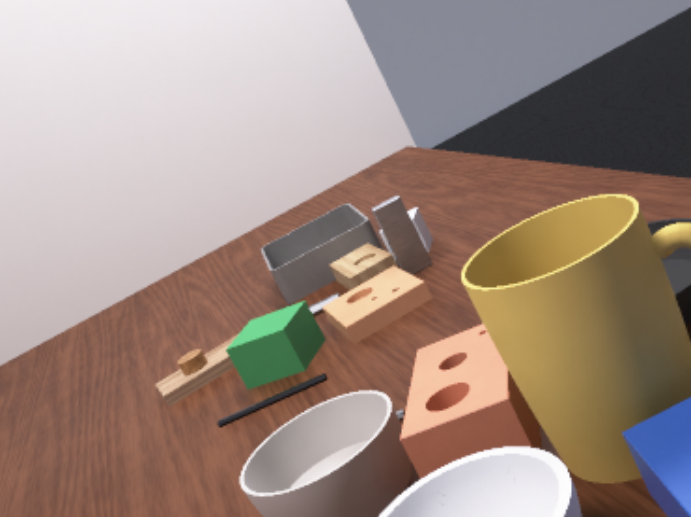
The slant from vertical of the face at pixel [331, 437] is 10 degrees.
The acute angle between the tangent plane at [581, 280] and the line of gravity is 0 degrees.
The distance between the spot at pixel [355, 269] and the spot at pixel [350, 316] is 3.9 inches.
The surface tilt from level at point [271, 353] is 90 degrees.
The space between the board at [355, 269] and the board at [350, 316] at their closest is 0.9 inches.
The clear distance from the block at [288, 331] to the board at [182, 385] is 1.2 inches.
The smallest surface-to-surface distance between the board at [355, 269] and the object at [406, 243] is 0.6 inches.
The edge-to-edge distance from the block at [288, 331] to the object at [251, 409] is 1.2 inches.
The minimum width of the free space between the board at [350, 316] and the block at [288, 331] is 0.5 inches.
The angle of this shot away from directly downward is 76 degrees.
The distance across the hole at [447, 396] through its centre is 0.9 inches.
